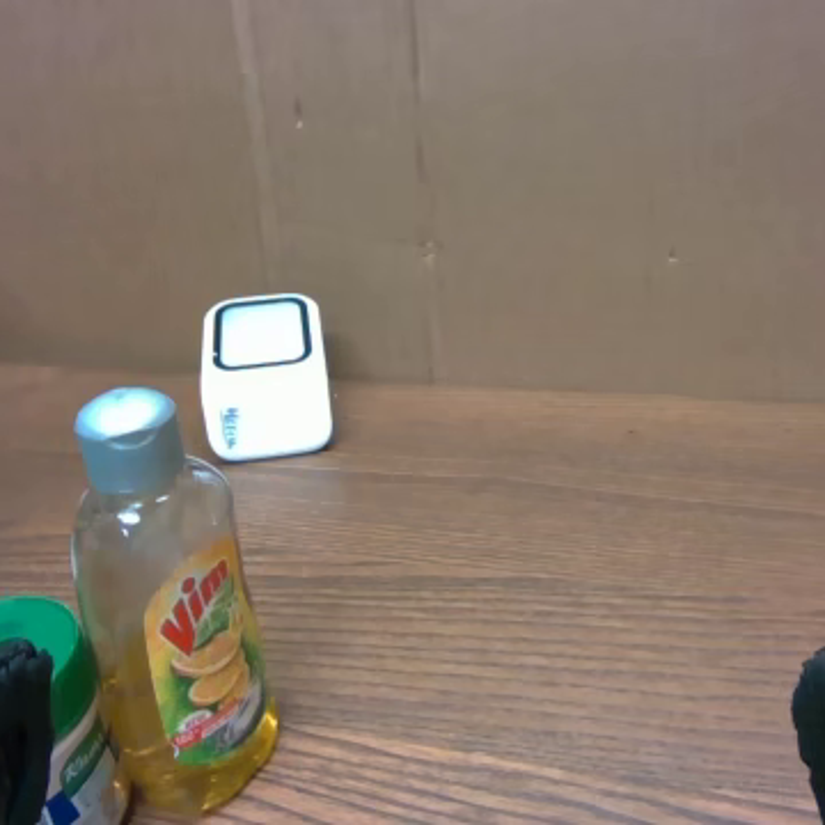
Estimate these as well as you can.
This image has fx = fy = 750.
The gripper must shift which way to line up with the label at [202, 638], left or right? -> left
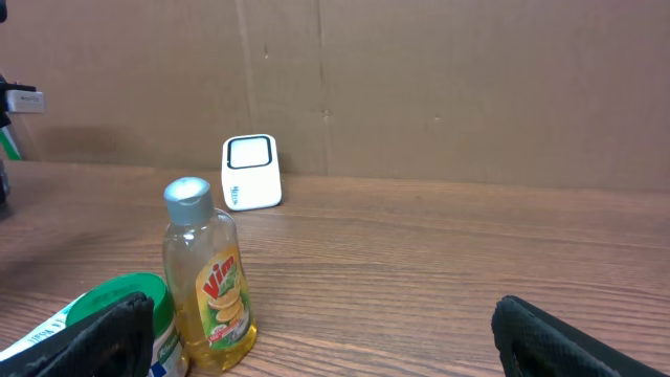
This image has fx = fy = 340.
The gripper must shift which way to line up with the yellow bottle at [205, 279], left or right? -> left
